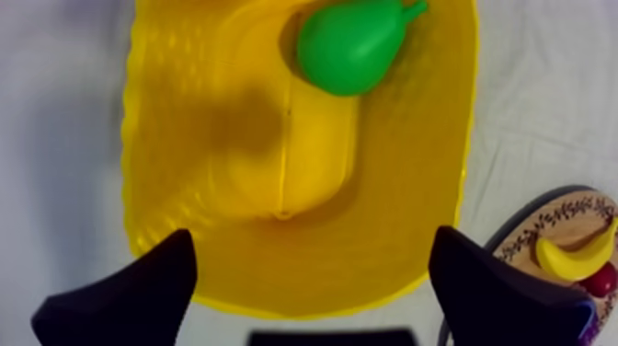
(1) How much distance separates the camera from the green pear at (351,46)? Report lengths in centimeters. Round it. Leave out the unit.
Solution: 21
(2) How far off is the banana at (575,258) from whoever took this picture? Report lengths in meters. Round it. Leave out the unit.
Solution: 0.31
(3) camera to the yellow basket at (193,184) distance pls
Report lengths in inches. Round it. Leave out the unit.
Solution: 10
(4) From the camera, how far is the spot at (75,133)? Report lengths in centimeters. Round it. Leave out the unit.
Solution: 26
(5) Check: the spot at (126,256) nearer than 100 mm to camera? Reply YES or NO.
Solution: NO
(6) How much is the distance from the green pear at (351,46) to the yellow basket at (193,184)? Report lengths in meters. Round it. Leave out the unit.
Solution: 0.15
